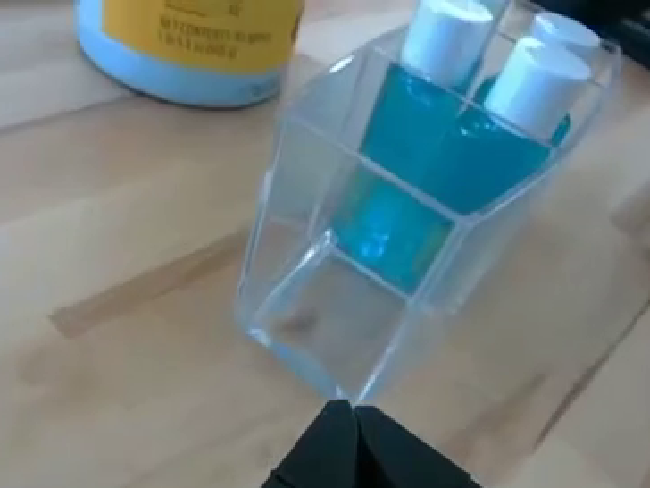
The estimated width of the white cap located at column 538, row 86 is 0.9 inches.
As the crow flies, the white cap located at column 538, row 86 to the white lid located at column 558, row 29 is 1.0 inches.
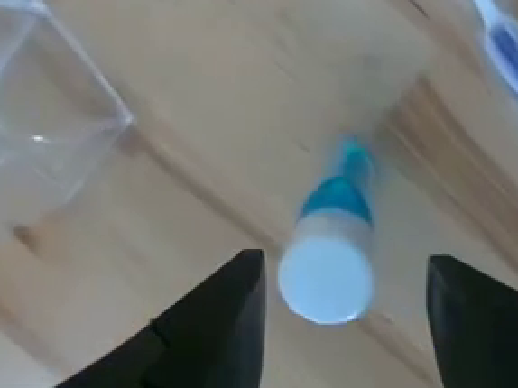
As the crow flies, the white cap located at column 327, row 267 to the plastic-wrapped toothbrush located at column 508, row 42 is 4.3 inches.
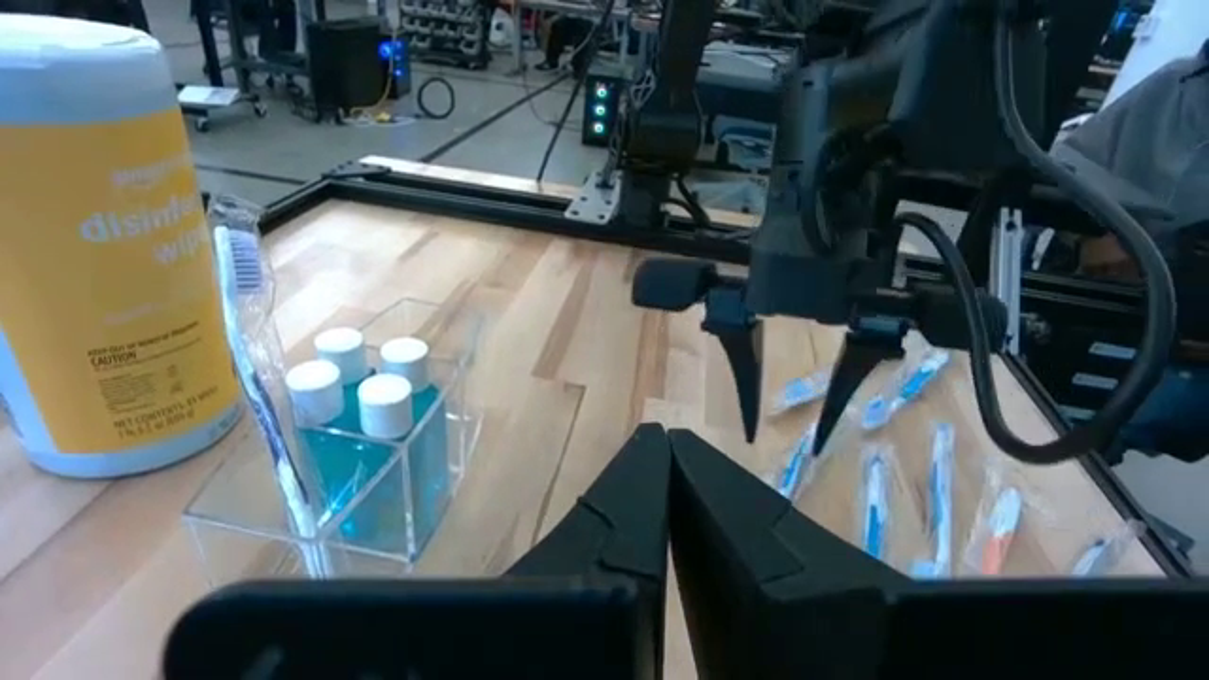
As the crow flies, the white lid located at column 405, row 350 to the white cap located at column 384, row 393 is 1.4 inches.
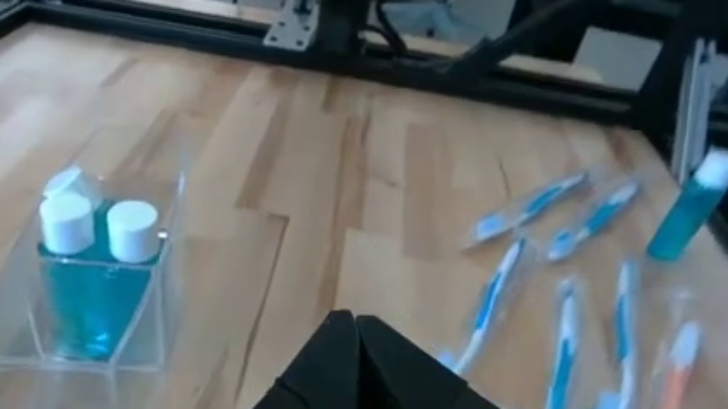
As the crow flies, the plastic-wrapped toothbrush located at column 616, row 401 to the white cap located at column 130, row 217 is 11.2 inches.
